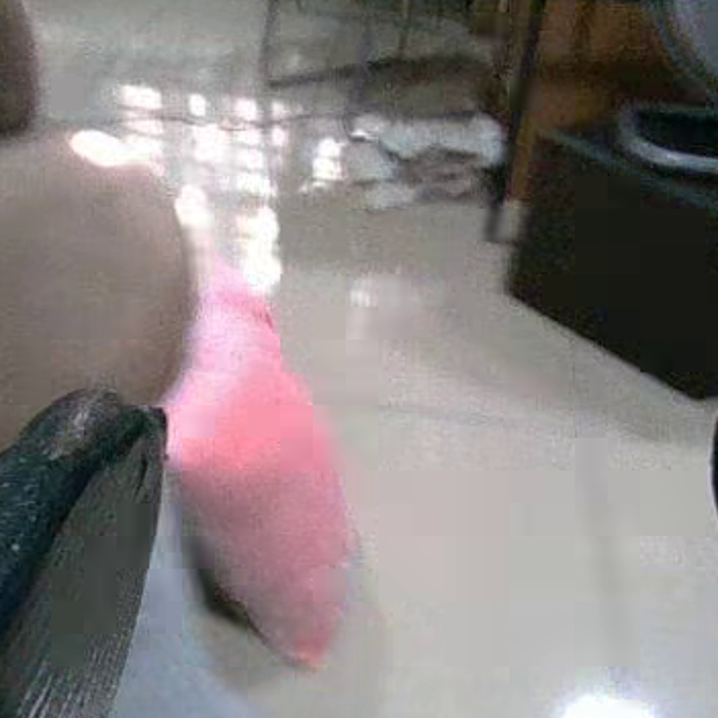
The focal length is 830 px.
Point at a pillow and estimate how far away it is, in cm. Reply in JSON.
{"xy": [252, 459], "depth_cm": 70.7}
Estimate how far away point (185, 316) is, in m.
0.782
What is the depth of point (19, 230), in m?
0.771
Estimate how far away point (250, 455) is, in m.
0.706
